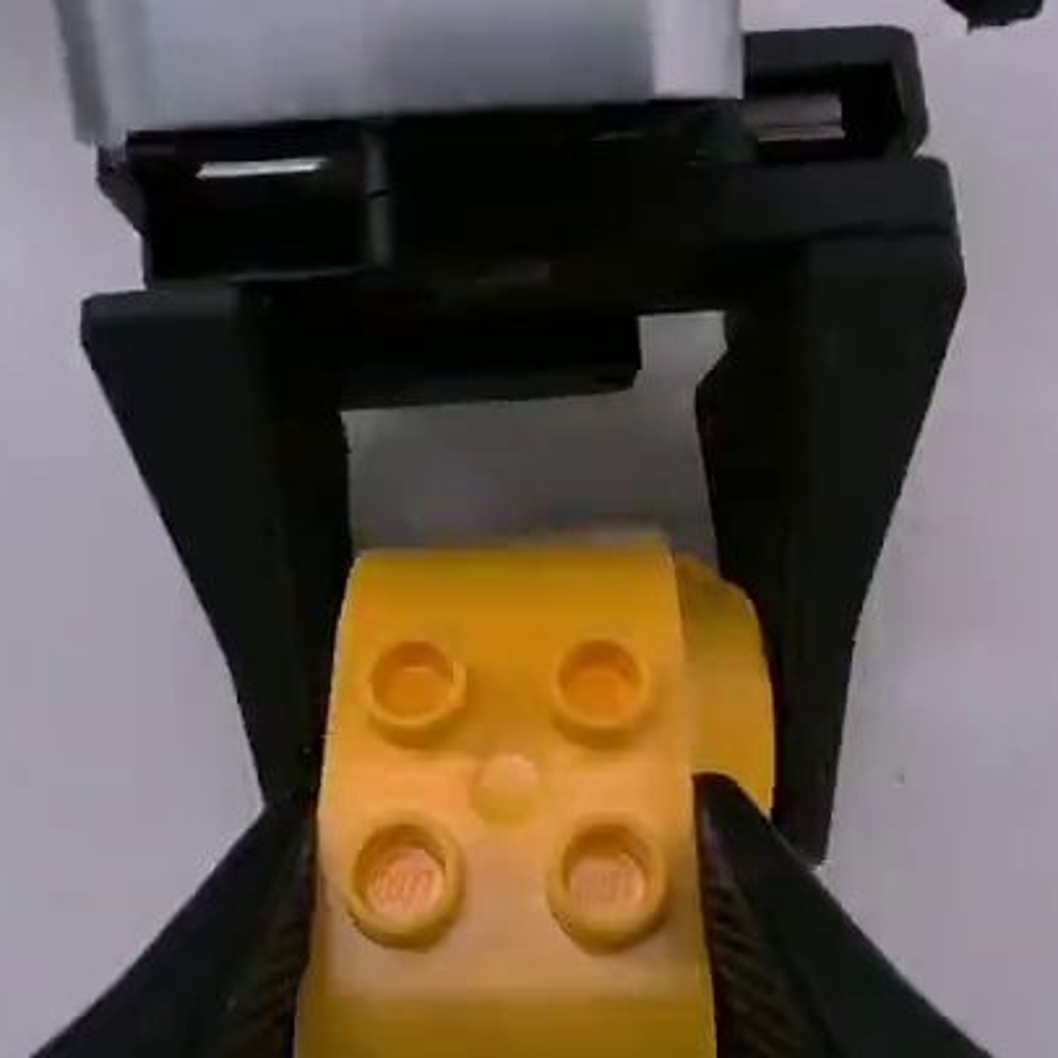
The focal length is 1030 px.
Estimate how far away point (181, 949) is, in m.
0.06
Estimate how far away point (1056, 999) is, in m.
0.12
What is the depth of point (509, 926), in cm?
7.9
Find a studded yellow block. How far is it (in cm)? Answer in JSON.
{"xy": [535, 699], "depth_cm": 9.0}
